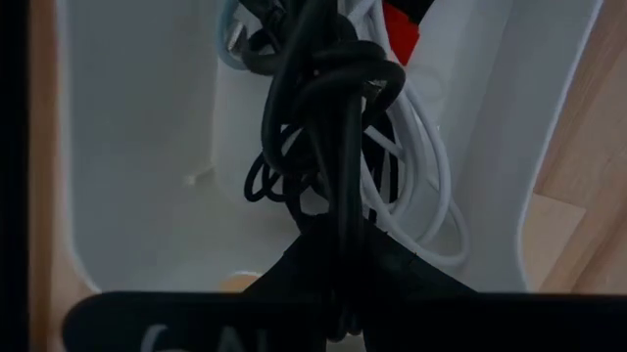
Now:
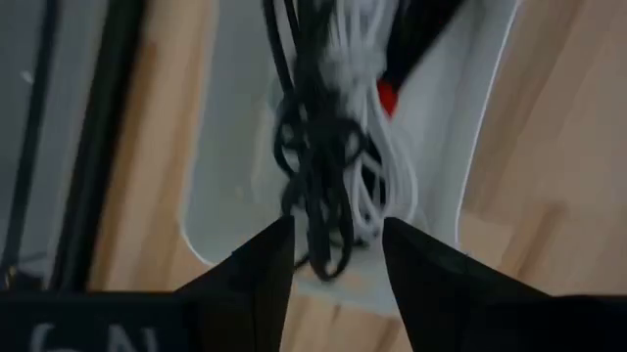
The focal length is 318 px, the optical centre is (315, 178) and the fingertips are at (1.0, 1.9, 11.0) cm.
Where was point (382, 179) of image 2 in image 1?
[394, 156]
